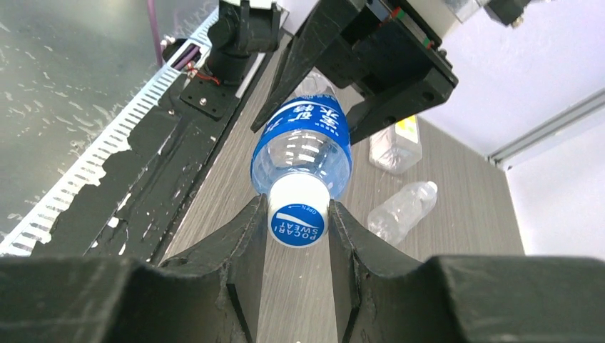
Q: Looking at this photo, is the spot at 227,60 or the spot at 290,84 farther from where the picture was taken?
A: Of the spot at 227,60 and the spot at 290,84, the more remote from the camera is the spot at 227,60.
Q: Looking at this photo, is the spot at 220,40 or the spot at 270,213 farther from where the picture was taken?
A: Of the spot at 220,40 and the spot at 270,213, the more remote from the camera is the spot at 220,40.
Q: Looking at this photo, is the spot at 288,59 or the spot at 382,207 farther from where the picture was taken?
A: Of the spot at 288,59 and the spot at 382,207, the more remote from the camera is the spot at 382,207.
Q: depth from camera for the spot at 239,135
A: From the look of it, the spot at 239,135 is 49.1cm from the camera.
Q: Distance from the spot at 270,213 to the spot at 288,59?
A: The direct distance between the spot at 288,59 and the spot at 270,213 works out to 12.0cm.
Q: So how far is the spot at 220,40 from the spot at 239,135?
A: The distance from the spot at 220,40 to the spot at 239,135 is 14.1cm.
